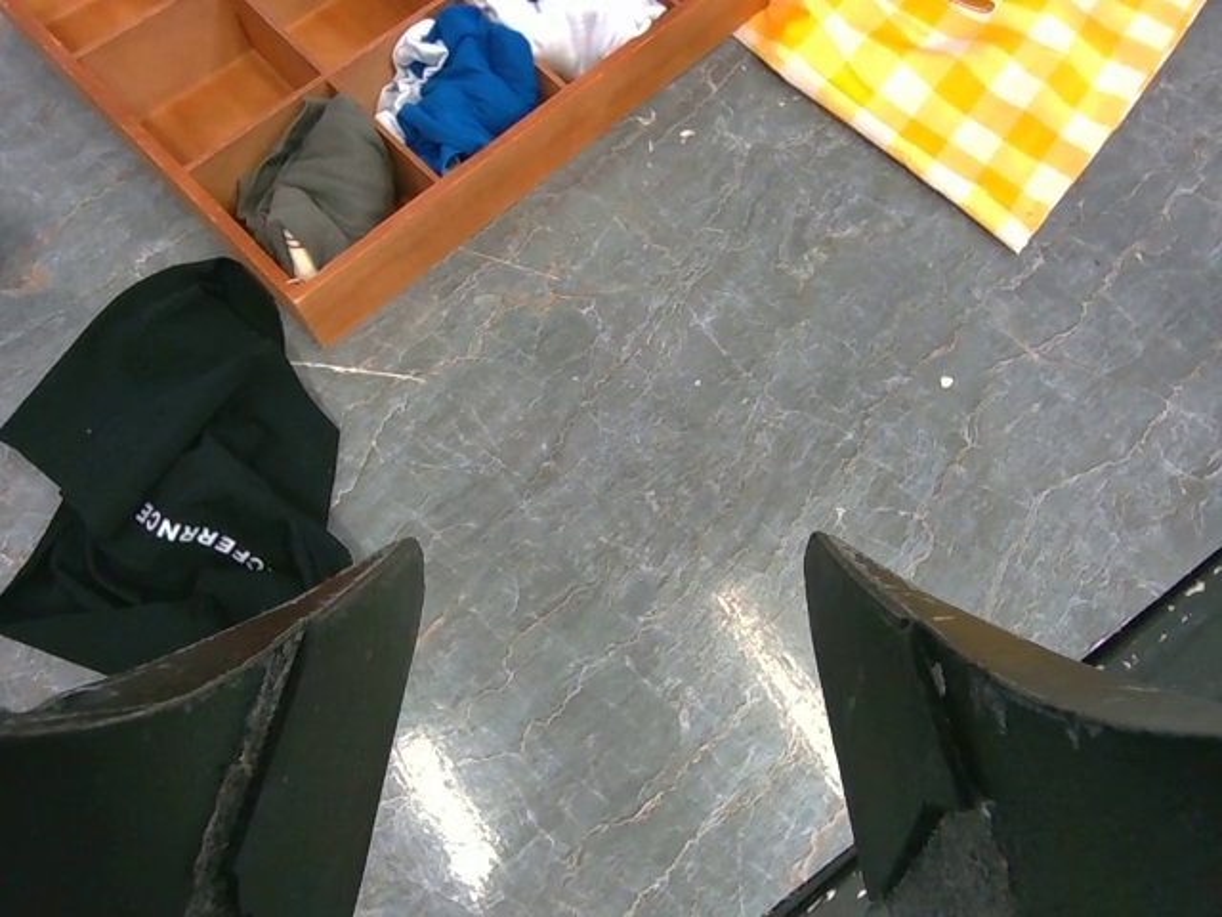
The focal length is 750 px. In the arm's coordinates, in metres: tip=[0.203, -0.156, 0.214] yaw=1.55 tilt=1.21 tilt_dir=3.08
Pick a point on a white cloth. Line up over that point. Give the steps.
White cloth: pixel (569, 33)
Going straight down, the gripper lands at: (581, 644)
Error right in the picture ≈ -0.010 m
Error up in the picture ≈ 0.305 m
Picture right, in the arm's axes = (cos(yaw), sin(yaw)) = (cos(1.55), sin(1.55)) = (0.021, 1.000)
Picture up, in the arm's axes = (-sin(yaw), cos(yaw)) = (-1.000, 0.021)
Move = error right × picture right + error up × picture up = -0.010 × (0.021, 1.000) + 0.305 × (-1.000, 0.021) = (-0.305, -0.004) m
Goal = tip + move = (0.203, -0.156) + (-0.305, -0.004) = (-0.102, -0.160) m
Length of the move = √((-0.305)² + (-0.004)²) = 0.305 m
Lined up already (within 0.02 m)? 0.305 ≥ 0.02, so no
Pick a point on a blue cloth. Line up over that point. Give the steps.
Blue cloth: pixel (485, 86)
Going straight down, the gripper lands at: (581, 644)
Error right in the picture ≈ -0.051 m
Error up in the picture ≈ 0.262 m
Picture right, in the arm's axes = (cos(yaw), sin(yaw)) = (cos(1.55), sin(1.55)) = (0.021, 1.000)
Picture up, in the arm's axes = (-sin(yaw), cos(yaw)) = (-1.000, 0.021)
Move = error right × picture right + error up × picture up = -0.051 × (0.021, 1.000) + 0.262 × (-1.000, 0.021) = (-0.263, -0.045) m
Goal = tip + move = (0.203, -0.156) + (-0.263, -0.045) = (-0.060, -0.201) m
Length of the move = √((-0.263)² + (-0.045)²) = 0.267 m
Lined up already (within 0.02 m)? 0.267 ≥ 0.02, so no
